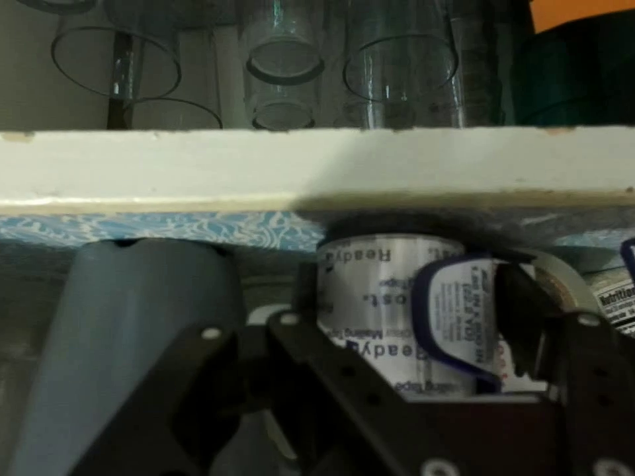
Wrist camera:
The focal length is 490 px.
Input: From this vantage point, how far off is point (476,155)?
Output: That's 0.14 m.
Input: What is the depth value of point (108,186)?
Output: It's about 0.14 m away.
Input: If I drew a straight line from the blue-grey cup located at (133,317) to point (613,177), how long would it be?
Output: approx 0.15 m
